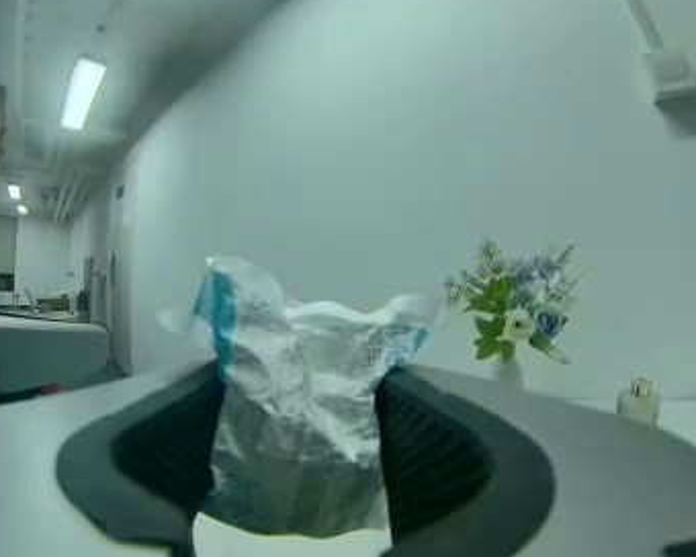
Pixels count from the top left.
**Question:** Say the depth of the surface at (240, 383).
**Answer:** The estimated depth of the surface at (240, 383) from the camera is 8.0 centimeters.

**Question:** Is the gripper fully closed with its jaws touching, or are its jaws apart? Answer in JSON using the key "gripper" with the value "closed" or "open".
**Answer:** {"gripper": "open"}

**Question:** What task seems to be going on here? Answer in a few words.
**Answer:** Picking up a crumpled wrapper

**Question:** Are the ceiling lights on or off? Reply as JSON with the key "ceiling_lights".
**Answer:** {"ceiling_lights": "on"}

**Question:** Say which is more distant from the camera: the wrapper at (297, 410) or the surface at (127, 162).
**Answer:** Of the wrapper at (297, 410) and the surface at (127, 162), the one farther from the camera is the surface at (127, 162).

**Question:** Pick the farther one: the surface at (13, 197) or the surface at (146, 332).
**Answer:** Between the surface at (13, 197) and the surface at (146, 332), the one lying at greater depth is the surface at (13, 197).

